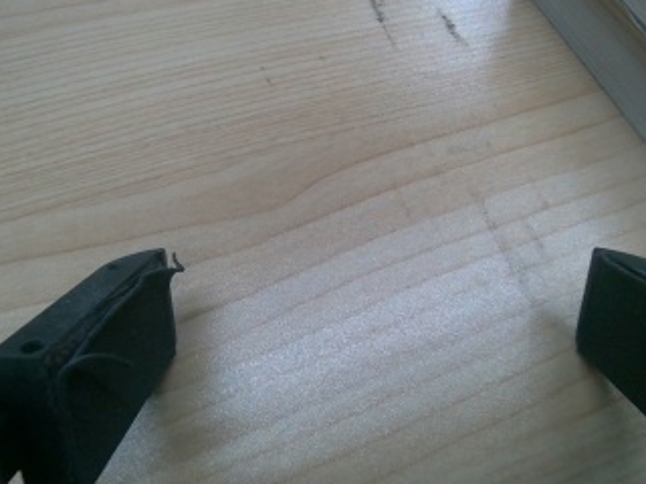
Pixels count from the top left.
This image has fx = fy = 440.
* **depth of the spot at [263, 49]:** 143mm
* **the spot at [477, 89] minus the spot at [156, 364] depth:** 50mm
* **depth at the spot at [235, 307]:** 105mm
* **the spot at [164, 31] to the spot at [156, 364] dist:** 117mm
* **the spot at [158, 180] observed depth:** 121mm
* **depth at the spot at [164, 31]:** 148mm
